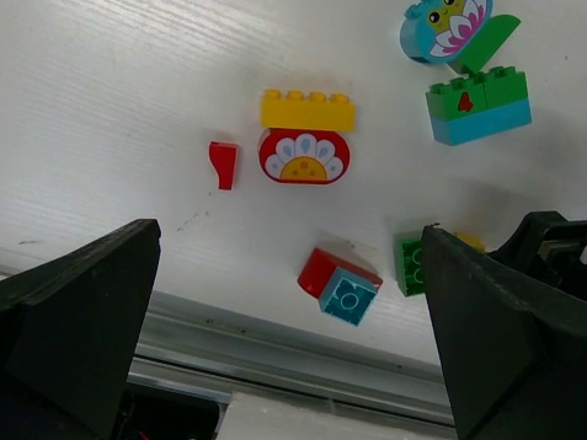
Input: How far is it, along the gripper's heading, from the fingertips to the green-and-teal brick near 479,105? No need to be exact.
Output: Approx. 177 millimetres
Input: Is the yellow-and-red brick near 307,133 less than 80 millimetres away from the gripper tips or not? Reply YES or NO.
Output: NO
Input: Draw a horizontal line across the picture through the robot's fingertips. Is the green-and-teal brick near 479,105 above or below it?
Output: Above
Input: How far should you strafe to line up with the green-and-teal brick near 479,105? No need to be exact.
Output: Right 127 millimetres
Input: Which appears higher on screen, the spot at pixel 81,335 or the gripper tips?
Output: The gripper tips
